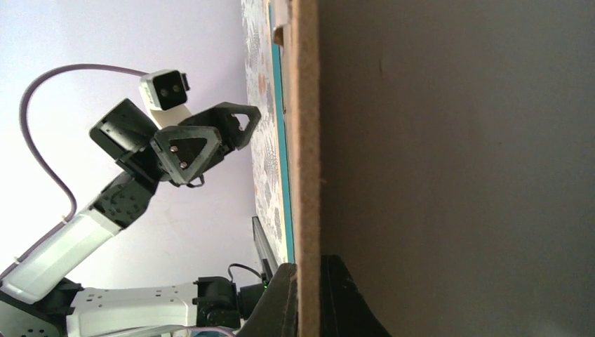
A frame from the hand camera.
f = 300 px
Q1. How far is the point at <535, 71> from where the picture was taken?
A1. 8.6 centimetres

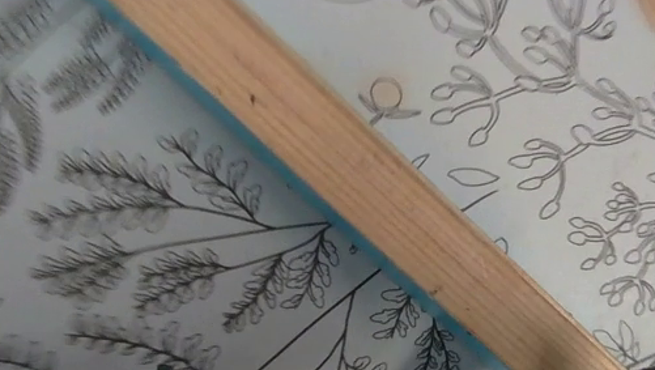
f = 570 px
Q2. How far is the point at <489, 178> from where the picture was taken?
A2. 12.1 centimetres

